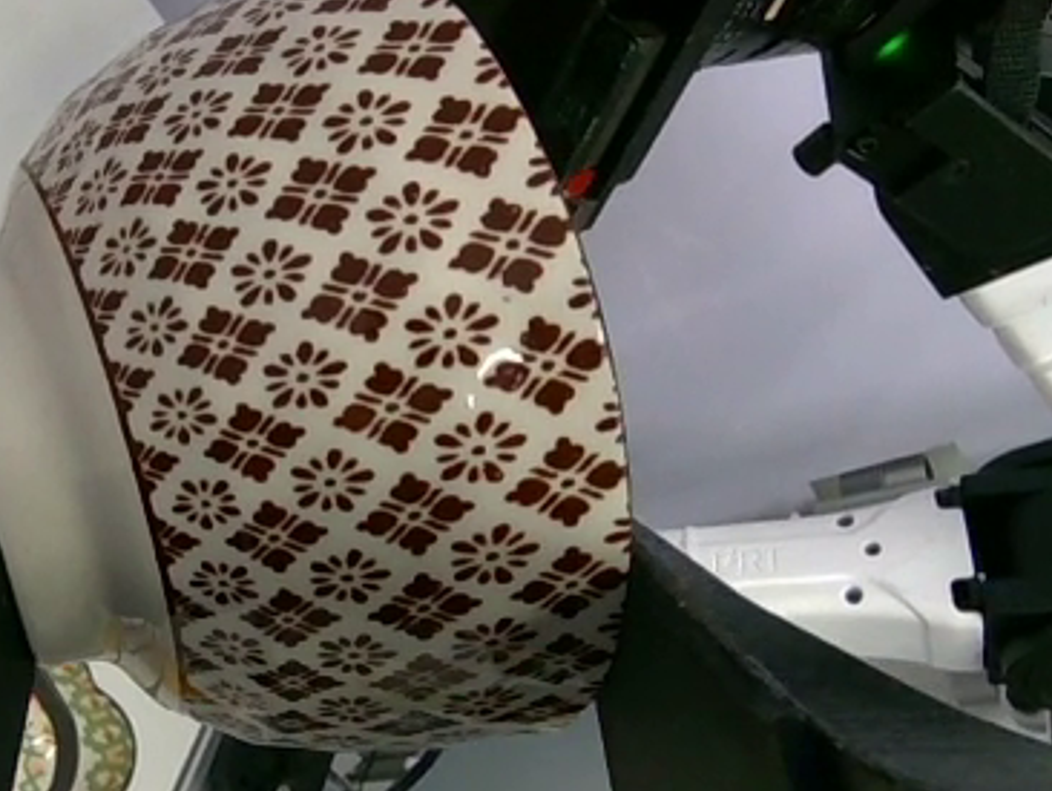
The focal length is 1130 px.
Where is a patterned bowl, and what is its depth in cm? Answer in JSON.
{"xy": [274, 332], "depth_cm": 10.5}
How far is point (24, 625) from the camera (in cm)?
12.7
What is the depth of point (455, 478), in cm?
10.6
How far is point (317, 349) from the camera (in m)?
0.104
